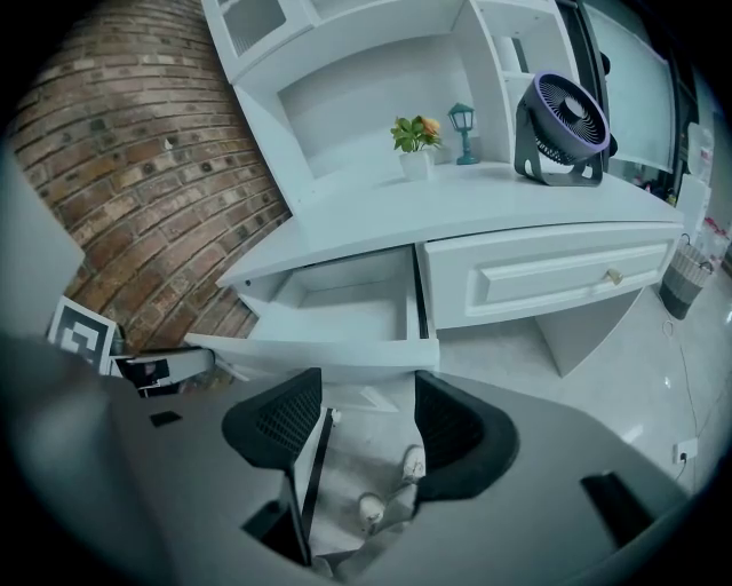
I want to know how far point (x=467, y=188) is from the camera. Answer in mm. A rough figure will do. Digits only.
231

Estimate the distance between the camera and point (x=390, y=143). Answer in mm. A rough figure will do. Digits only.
596

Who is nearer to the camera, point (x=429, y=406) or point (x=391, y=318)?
point (x=429, y=406)

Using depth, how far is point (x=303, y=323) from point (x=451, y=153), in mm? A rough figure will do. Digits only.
745

